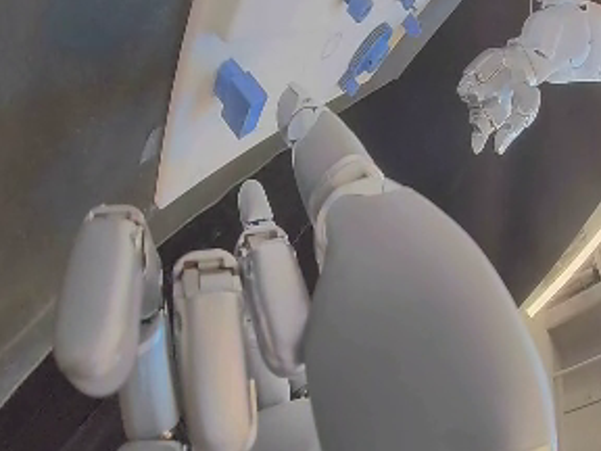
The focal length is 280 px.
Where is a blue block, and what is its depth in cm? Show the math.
Pixel: (241, 95)
Edges: (221, 109), (258, 81)
Size in the image = sqrt((258 - 221)^2 + (109 - 81)^2) = 46 px
True size ≈ 2.1 cm
Distance from the camera = focal length * true size / size in the image = 280 * 2.1 / 46 = 12.8 cm
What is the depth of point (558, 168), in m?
1.006
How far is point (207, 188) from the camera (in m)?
0.230
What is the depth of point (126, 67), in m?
0.076
